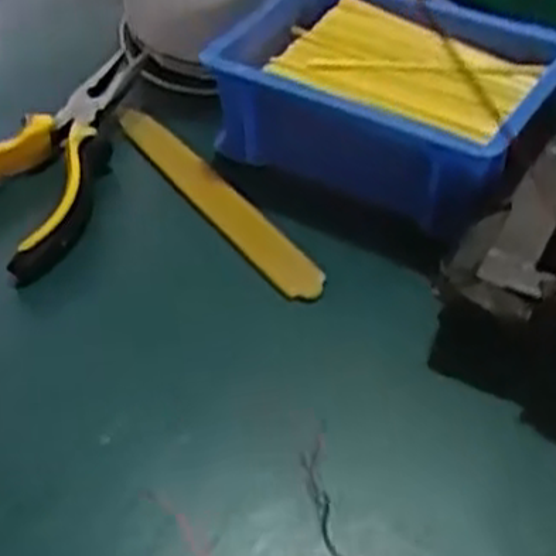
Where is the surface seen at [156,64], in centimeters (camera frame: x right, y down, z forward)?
(-6.5, -11.3, 55.4)

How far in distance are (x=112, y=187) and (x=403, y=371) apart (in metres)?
0.171

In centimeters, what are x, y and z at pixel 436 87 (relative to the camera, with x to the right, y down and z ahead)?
(7.0, -8.5, 47.2)

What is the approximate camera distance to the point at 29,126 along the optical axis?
1.577 feet

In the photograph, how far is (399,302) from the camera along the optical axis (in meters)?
0.428

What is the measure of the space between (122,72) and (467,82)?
17.4 cm

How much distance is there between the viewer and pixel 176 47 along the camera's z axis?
0.552 m

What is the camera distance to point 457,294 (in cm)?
39.6

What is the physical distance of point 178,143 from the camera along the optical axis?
1.658 ft

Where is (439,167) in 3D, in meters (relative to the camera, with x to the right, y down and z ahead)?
(0.065, -0.044, 0.424)

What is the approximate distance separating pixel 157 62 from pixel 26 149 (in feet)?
0.353

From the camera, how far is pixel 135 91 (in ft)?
1.749

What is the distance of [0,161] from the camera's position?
473 mm

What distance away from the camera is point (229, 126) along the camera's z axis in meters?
0.499

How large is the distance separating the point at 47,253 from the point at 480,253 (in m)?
0.183

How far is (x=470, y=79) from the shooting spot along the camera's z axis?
0.473m

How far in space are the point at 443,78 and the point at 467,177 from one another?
68 mm
